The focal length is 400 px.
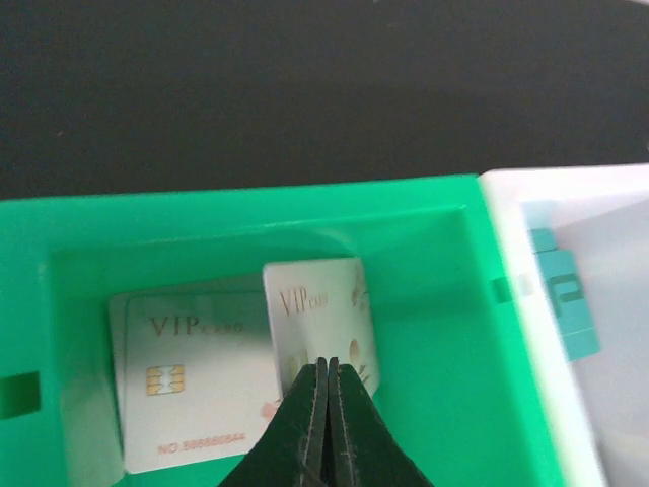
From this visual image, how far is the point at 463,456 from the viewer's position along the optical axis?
127mm

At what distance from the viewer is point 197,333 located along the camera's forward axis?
136 millimetres

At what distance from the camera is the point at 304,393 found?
7.4cm

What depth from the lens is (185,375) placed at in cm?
13.2

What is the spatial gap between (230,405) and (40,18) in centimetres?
17.2

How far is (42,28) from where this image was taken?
0.161m

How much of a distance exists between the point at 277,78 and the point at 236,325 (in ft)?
0.398

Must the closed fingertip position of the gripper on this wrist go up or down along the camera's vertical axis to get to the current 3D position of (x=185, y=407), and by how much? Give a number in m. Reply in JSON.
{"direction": "down", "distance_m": 0.020}

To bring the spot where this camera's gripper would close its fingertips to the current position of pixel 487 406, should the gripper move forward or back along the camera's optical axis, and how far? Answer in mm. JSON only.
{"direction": "forward", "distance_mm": 20}

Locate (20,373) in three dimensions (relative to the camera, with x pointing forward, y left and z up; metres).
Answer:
(0.068, 0.053, -0.022)

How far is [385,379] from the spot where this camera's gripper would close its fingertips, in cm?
7.3

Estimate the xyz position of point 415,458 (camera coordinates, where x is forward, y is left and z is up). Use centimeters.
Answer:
(15.0, -3.4, -8.0)

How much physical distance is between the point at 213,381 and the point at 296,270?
0.165 feet

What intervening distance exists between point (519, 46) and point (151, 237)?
284mm

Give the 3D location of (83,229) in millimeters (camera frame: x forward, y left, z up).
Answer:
(77, 47, 3)

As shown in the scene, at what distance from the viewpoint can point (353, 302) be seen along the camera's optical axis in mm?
148

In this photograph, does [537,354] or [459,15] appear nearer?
[537,354]

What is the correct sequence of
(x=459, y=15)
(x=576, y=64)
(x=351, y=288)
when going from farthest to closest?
(x=576, y=64)
(x=459, y=15)
(x=351, y=288)

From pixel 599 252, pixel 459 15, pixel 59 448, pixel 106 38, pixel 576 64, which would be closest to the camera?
pixel 59 448

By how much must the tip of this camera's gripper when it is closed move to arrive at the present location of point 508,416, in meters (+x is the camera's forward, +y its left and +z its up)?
(0.013, -0.050, -0.014)

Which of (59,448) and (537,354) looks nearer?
(59,448)

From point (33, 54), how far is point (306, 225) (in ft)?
0.479

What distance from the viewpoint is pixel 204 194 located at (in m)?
0.087

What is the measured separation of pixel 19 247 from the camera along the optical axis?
0.236 ft

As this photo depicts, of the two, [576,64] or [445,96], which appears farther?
[576,64]

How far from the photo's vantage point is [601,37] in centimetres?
30.6

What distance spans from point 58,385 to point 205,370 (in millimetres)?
68
